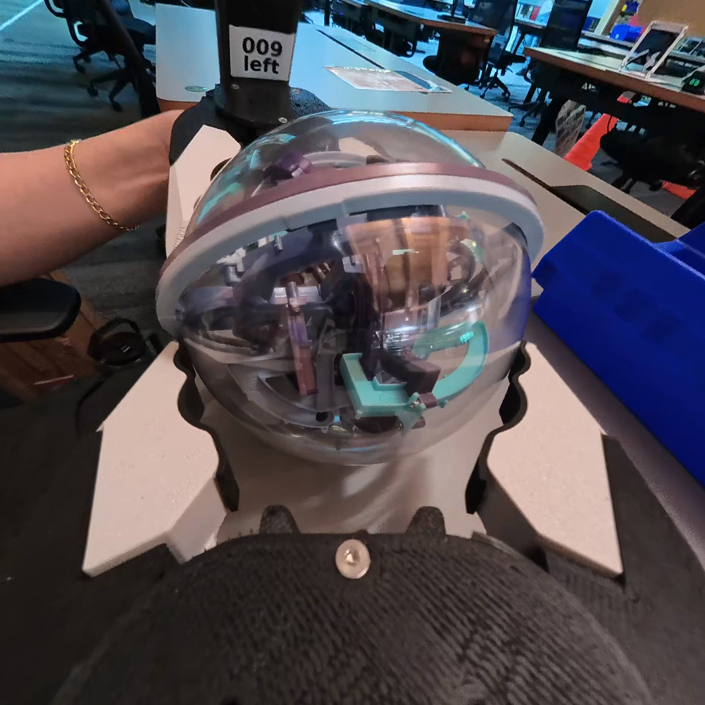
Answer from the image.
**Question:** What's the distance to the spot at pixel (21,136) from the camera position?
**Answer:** Somewhere near 1898 millimetres.

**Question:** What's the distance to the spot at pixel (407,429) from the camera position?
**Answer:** Somewhere near 114 millimetres.

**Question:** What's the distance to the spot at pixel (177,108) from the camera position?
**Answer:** Somewhere near 487 millimetres.

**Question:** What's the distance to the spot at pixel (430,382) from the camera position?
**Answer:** Somewhere near 104 millimetres.

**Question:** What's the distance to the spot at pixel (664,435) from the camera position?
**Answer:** Somewhere near 218 millimetres.

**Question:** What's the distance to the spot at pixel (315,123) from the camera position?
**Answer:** Somewhere near 104 millimetres.

